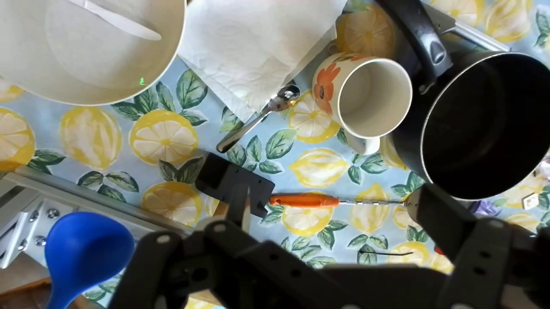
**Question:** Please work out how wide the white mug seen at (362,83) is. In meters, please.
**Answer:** approx. 0.084 meters

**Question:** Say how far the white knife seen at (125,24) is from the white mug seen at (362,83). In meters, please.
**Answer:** approx. 0.281 meters

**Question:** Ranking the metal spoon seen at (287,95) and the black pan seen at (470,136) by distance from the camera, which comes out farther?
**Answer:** the black pan

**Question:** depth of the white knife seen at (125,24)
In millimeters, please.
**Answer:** approx. 334 millimeters

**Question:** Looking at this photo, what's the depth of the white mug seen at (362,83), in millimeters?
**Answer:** approx. 402 millimeters

